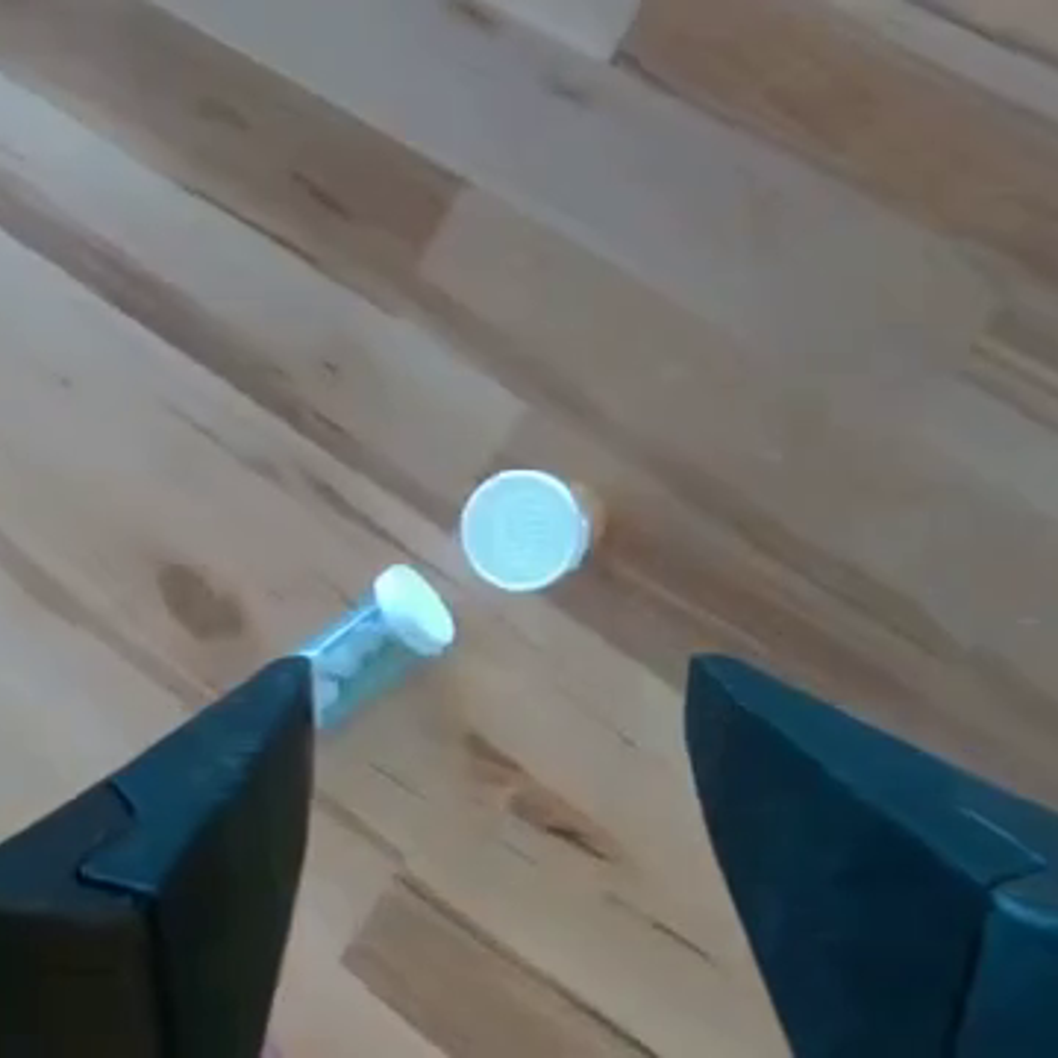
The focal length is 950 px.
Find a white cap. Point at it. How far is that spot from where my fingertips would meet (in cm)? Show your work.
Where the fingertips would meet: pixel (517, 693), depth: about 10.9 cm
White cap: pixel (527, 530), depth: about 20.8 cm
Forward = object depth - fingertip depth = 20.8 - 10.9 = 9.9 cm
Right of the fingertips: about 1.2 cm
Down from the fingertips: about -1.9 cm
Distance = sqrt(forward^2 + right^2 + down^2) = sqrt(9.9^2 + 1.2^2 + (-1.9)^2) = 10.2 cm
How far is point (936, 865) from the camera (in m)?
0.06
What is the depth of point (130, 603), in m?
0.31
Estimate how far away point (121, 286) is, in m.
0.31
